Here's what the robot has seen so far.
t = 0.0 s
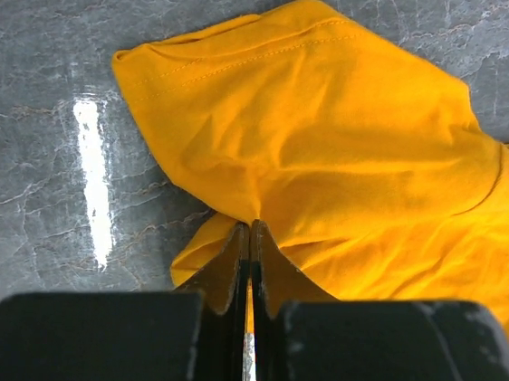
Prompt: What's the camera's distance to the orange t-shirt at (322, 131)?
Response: ~15.9 cm.

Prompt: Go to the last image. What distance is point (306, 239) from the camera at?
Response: ~16.3 cm.

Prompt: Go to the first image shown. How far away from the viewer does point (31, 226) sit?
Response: ~15.2 cm.

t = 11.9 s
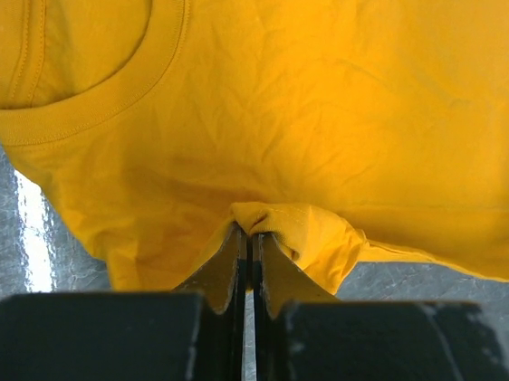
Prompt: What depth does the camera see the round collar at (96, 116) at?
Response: ~21.0 cm.

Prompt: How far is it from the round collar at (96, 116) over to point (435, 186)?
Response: ~30.1 cm.

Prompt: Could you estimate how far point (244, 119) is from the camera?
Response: ~25.2 cm.

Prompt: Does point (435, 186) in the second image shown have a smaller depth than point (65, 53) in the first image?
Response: No.

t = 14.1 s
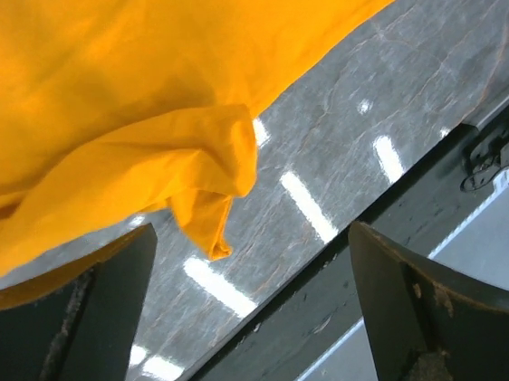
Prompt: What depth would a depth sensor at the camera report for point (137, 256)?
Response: ~12.5 cm.

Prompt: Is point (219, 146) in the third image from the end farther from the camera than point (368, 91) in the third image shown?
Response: No.

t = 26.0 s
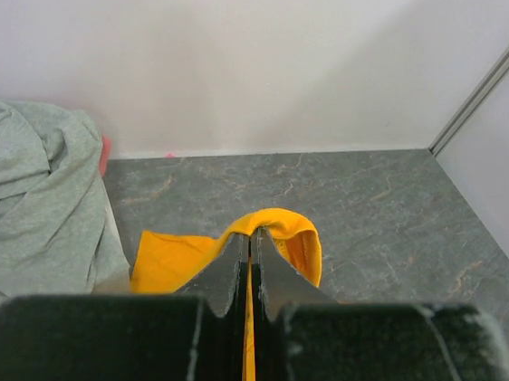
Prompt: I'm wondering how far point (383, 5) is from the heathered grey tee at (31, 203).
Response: ~70.0 cm.

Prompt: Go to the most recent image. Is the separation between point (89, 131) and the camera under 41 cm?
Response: No.

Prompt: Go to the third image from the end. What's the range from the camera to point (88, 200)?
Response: ~21.5 cm.

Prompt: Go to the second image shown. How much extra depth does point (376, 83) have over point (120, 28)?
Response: ~8.4 cm.

